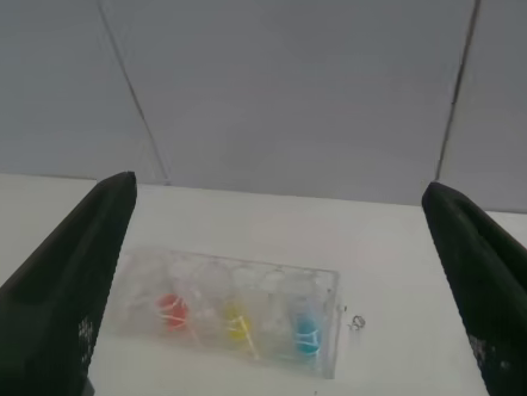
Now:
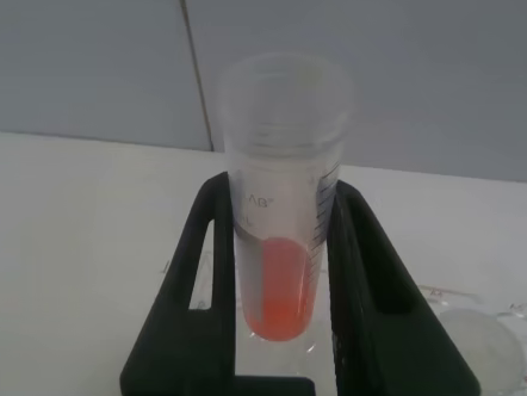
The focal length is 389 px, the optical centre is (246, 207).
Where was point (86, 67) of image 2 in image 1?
[85, 140]
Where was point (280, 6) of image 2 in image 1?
[188, 109]
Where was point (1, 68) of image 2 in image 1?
[34, 141]
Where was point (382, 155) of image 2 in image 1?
[267, 187]
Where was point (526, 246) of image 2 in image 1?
[339, 240]
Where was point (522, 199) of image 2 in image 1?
[348, 212]
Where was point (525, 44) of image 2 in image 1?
[319, 127]
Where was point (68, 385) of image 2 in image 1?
hidden
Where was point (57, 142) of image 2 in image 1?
[70, 184]
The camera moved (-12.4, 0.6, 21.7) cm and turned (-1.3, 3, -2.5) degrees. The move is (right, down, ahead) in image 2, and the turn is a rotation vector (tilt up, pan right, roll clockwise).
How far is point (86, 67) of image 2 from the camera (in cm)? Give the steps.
In image 1: (85, 140)
Lens distortion: small
With the camera's turn undone = (85, 140) rotated by (1.3, -3, 2.5) degrees = (63, 122)
Disparity in y = 122 - 67 = 55 px
Pixels from centre = 122 - 207 = -85 px
Depth = (focal length × move down - pixels from centre × move ahead) / disparity = (389 × 0.6 - (-85) × 21.7) / 55 = (233.4 - (-1844.5)) / 55 = 2077.9 / 55 = 37.8 cm
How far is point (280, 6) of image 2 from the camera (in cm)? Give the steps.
In image 1: (188, 109)
Lens distortion: small
With the camera's turn undone = (188, 109) rotated by (1.3, -3, 2.5) degrees = (171, 96)
Disparity in x = 171 - 280 = -109 px
Pixels from centre = 171 - 246 = -75 px
Depth = (focal length × move right - pixels from centre × move ahead) / disparity = (389 × (-12.4) - (-75) × 21.7) / (-109) = (-4823.6 - (-1627.5)) / (-109) = -3196.1 / (-109) = 29.3 cm
